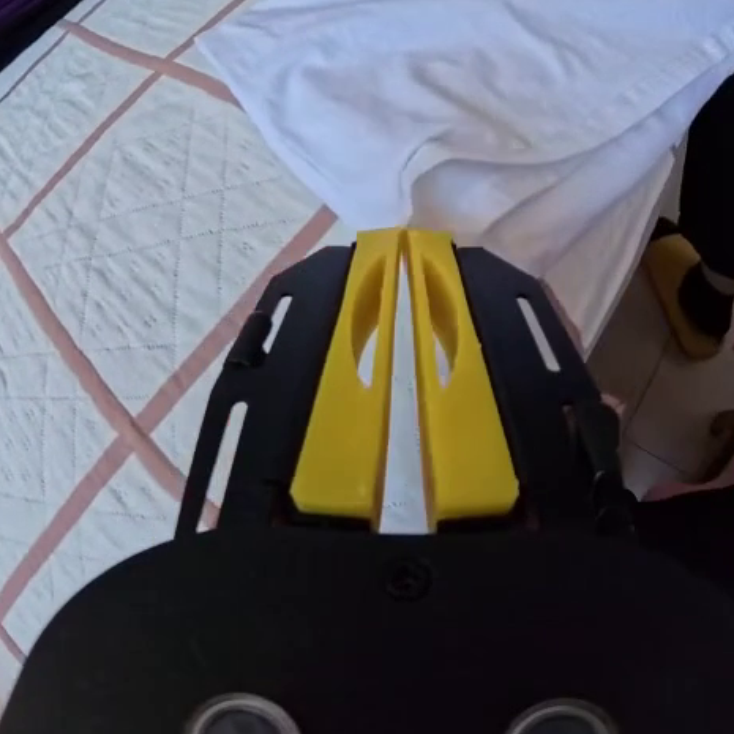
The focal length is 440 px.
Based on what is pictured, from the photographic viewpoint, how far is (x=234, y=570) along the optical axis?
57 millimetres

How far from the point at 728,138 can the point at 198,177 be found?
0.526 m

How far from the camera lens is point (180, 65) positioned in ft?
0.857

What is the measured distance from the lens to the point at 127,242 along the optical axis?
0.783 ft

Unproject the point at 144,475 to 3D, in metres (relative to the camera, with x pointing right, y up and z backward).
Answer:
(-0.112, -0.061, -0.214)

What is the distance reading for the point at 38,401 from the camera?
0.753 ft

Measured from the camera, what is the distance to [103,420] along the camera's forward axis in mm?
221

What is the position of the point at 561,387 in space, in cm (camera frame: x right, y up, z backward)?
(3.6, -0.5, -8.0)

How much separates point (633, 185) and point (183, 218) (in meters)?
0.272

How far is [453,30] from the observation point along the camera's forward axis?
21.4cm

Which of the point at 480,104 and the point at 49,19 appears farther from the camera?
the point at 49,19

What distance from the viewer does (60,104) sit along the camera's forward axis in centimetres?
28.1

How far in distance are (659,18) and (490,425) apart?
0.350 m

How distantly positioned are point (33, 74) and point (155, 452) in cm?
40.2

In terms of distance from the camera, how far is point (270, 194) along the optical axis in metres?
0.227

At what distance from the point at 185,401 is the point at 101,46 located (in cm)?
34.3

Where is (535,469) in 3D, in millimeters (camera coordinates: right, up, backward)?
(27, -18, -71)

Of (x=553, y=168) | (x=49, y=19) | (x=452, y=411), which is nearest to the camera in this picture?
(x=452, y=411)

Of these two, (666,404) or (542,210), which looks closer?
(542,210)

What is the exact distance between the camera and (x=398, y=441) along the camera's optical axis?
0.214 metres

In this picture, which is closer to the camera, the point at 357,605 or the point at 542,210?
the point at 357,605

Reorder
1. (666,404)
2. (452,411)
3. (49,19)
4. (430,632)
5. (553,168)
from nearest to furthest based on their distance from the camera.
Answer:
1. (430,632)
2. (452,411)
3. (553,168)
4. (49,19)
5. (666,404)

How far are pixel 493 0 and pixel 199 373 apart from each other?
29.7cm
